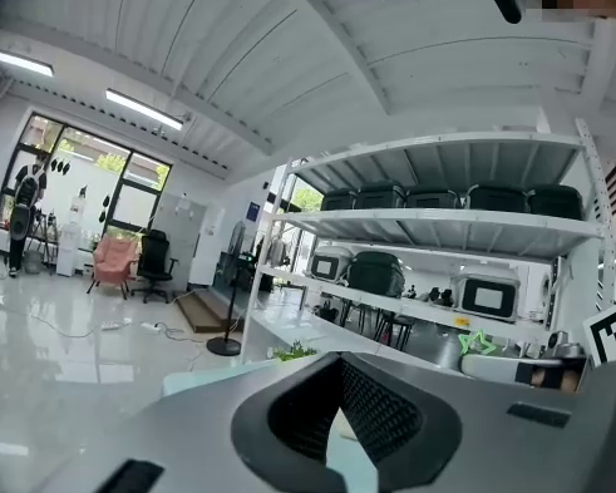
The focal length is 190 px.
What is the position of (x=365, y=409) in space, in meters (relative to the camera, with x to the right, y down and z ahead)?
(0.027, 0.083, 0.074)

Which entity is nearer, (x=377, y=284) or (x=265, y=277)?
(x=377, y=284)

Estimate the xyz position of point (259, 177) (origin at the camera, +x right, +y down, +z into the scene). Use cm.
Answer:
(-135.5, -187.7, 505.4)

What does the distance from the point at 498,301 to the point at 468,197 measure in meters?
0.508

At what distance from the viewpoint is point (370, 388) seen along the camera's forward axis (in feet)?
0.244

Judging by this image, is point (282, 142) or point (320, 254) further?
point (282, 142)

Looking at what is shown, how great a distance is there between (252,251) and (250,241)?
0.270m

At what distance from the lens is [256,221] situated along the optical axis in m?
5.061

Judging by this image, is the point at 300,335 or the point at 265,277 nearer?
the point at 300,335

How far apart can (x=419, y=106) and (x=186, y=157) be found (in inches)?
171.56

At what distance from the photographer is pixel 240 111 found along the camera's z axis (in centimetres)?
232.8

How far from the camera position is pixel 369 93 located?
1413 mm

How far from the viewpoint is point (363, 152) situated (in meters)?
1.082

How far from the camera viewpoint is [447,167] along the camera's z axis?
943 mm

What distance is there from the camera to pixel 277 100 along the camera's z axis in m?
2.054

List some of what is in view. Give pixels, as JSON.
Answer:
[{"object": "green star", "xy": [481, 343]}]

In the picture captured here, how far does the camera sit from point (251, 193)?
192.32 inches

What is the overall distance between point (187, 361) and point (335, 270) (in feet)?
5.581
